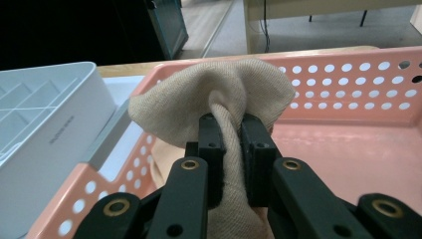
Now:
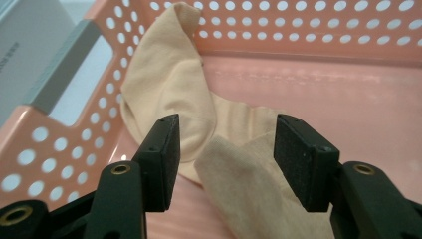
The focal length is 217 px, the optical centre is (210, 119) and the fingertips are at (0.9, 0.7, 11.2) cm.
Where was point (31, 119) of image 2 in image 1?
[86, 173]
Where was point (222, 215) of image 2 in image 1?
out of view
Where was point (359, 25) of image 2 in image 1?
[362, 95]
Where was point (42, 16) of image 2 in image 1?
[93, 95]
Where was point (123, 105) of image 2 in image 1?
[153, 164]
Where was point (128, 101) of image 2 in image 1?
[157, 161]
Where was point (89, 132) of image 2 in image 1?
[124, 188]
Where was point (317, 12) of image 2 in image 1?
[325, 86]
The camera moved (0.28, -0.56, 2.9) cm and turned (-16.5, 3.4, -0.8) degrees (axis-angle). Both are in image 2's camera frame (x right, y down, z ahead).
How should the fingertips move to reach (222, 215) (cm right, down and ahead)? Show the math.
Match in image 1: out of view, so can't triangulate
Depth by eye ≈ 13.3 cm
Right of the camera = (x - centre x) · depth / focal length = (222 - 210) · 13.3 / 217 = 0.7 cm
Down from the camera = (y - centre y) · depth / focal length = (215 - 119) · 13.3 / 217 = 5.9 cm
Offset = (right, down, depth) - fingertips = (0.7, 5.9, 13.3) - (0.9, 0.7, 11.2) = (-0.2, 5.2, 2.1) cm
Is that point where the fingertips would close? no
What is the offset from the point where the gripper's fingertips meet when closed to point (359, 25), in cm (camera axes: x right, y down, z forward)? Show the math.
Match in image 1: (362, 95)
Lens distortion: small
With the camera's turn undone = (362, 95) rotated by (16.5, -3.4, 0.8) degrees = (355, 32)
Parallax in y = 32 - 25 = 7 px, too small to triangulate
Depth by eye ≈ 18.1 cm
Right of the camera ≈ 12.6 cm
Down from the camera ≈ -7.9 cm
Offset = (right, down, depth) - fingertips = (12.6, -7.9, 18.1) - (0.9, 0.7, 11.2) = (11.7, -8.6, 6.9) cm
Is that point where the fingertips would close? no
